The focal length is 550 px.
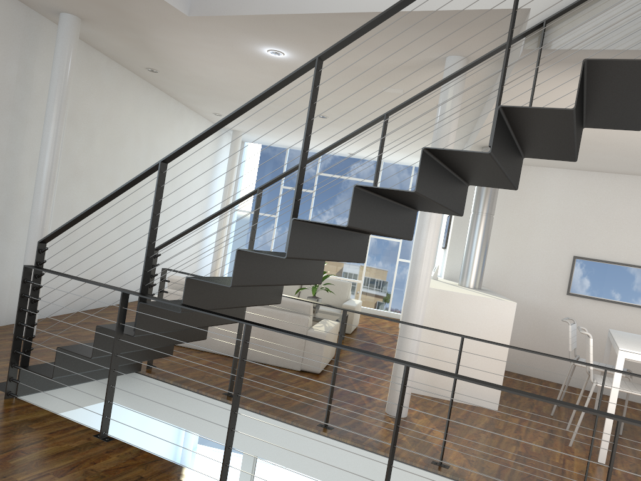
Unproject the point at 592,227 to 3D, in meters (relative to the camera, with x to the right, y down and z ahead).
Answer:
(2.77, -0.28, 5.64)

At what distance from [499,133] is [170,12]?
2604mm

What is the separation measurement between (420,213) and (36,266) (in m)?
2.32

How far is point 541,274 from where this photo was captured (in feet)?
19.1

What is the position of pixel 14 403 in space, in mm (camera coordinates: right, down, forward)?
(-1579, 762, 2860)

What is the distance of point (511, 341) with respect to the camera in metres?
5.94

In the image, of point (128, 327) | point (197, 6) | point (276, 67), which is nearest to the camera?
point (128, 327)

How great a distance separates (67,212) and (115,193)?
252cm

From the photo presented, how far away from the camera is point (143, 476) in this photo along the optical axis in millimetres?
2309

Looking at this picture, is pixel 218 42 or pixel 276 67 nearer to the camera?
pixel 218 42

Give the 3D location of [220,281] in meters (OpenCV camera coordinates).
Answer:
(-0.45, 0.12, 2.52)

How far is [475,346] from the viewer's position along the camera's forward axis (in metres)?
4.30

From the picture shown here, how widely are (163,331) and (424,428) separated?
5.90 ft

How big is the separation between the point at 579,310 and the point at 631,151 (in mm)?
1802

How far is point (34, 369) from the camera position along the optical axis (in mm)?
2933

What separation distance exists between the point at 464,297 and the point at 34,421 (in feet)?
9.90

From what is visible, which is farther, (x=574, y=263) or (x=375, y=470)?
(x=574, y=263)

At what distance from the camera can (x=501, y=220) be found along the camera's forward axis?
6026 millimetres

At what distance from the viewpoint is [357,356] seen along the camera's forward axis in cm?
540

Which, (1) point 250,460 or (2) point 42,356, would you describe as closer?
(2) point 42,356

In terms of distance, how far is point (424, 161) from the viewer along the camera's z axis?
82.4 inches

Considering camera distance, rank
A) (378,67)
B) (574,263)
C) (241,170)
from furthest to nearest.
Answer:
(241,170), (574,263), (378,67)

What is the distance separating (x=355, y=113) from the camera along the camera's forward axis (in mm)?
5711
